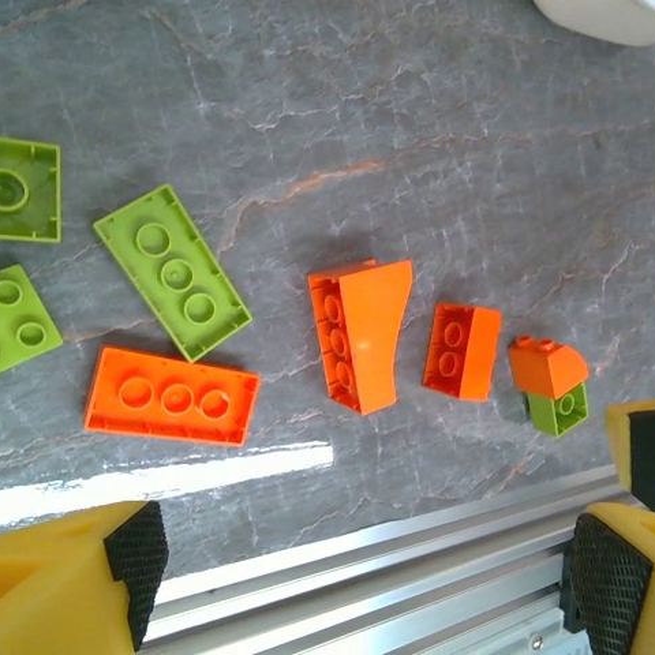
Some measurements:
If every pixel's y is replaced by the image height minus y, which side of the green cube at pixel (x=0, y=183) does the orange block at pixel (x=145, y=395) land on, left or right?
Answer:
right
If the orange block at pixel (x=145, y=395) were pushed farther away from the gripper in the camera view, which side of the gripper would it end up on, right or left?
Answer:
left
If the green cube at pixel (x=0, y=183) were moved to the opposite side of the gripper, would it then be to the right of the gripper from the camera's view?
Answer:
yes
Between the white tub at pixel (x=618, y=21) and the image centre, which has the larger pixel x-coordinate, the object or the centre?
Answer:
the object
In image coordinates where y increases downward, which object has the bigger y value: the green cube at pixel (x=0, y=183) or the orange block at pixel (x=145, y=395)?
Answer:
the orange block
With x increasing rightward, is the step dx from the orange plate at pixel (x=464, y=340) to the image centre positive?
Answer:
no
